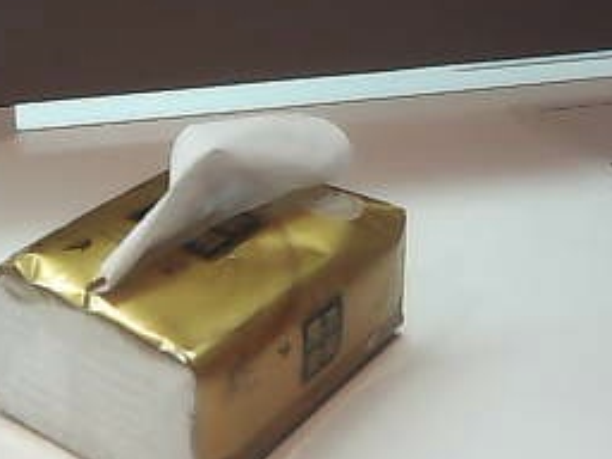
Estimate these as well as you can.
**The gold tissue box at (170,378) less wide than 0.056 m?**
No.

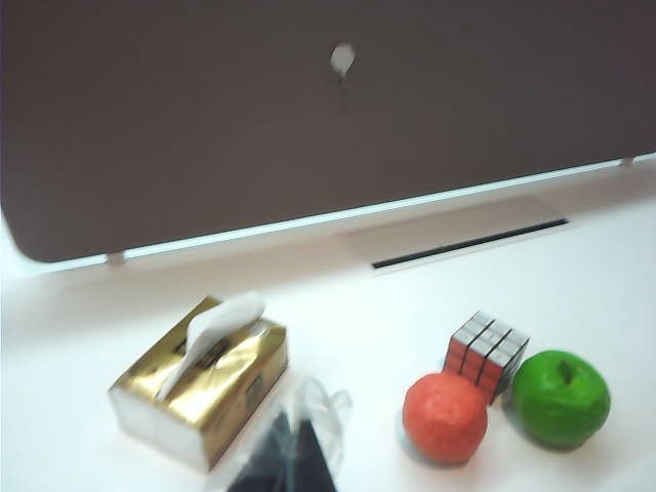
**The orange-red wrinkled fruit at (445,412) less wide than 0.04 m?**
No.

